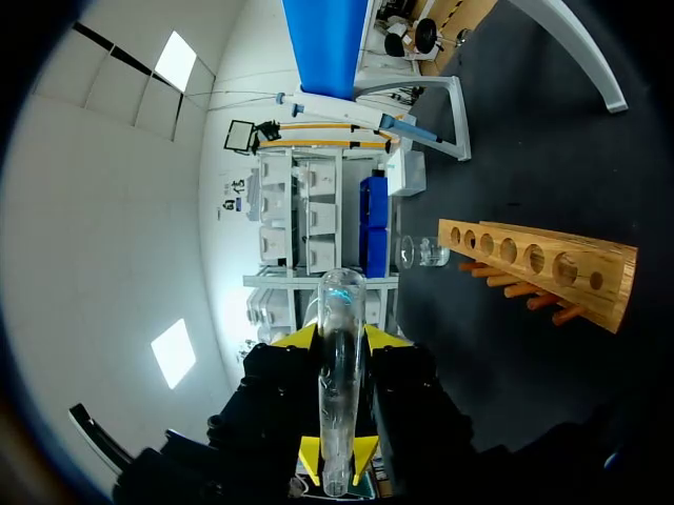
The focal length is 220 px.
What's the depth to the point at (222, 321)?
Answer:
~2.512m
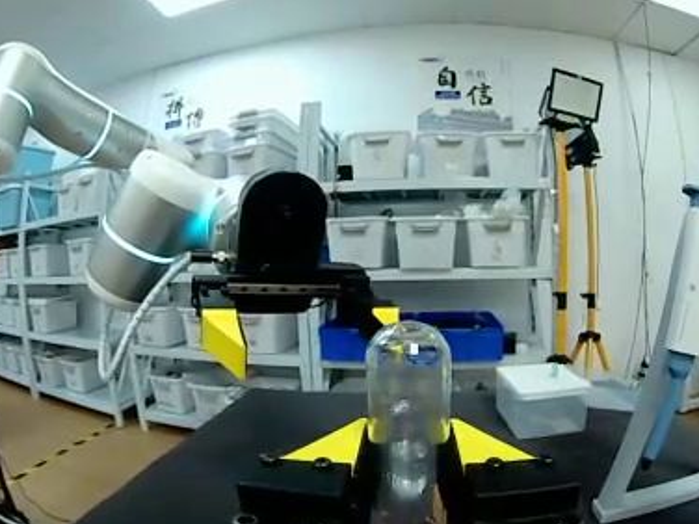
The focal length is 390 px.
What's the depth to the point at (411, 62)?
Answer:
~2.320m
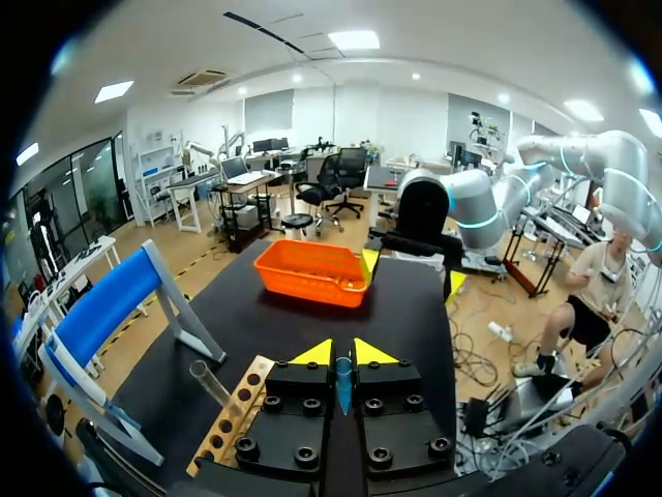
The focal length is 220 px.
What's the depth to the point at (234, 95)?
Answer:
~3.865m
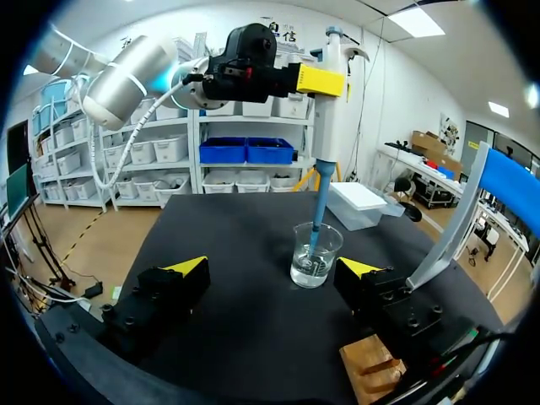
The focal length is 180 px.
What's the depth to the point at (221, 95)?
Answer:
~0.196m
